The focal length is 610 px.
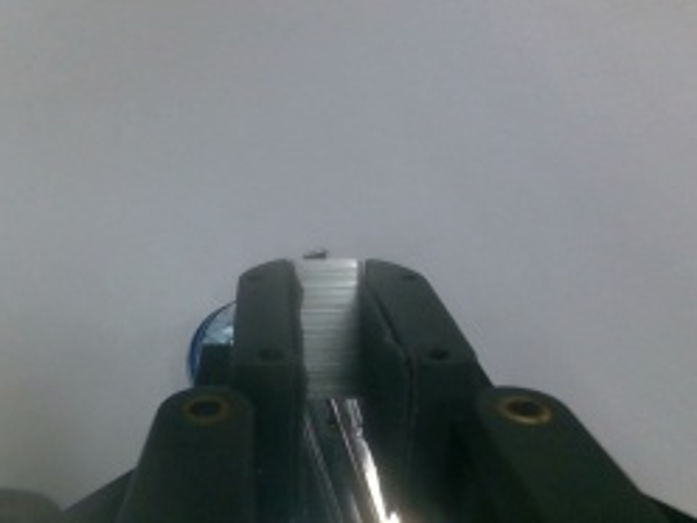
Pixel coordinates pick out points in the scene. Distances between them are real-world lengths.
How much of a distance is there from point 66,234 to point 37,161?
1.17 inches

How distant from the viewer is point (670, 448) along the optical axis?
16.5 cm

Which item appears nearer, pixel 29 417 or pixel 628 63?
pixel 29 417

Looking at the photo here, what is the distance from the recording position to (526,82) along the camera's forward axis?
0.715 ft

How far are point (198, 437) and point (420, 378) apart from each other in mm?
28

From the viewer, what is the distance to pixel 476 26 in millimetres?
229

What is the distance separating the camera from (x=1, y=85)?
0.196 m

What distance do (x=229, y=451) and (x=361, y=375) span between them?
0.137 ft

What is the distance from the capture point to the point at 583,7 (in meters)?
0.238

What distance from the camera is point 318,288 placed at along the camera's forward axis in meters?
0.106

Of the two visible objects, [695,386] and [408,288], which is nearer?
[408,288]

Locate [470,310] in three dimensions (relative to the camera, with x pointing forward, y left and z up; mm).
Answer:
(176, -33, -14)

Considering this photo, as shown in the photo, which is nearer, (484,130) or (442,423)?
(442,423)

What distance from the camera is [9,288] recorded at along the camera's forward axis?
16.3 cm

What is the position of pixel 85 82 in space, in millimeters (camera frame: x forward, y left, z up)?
(200, 90, 61)

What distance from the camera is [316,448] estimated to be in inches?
3.96

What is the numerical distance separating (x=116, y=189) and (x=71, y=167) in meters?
0.018
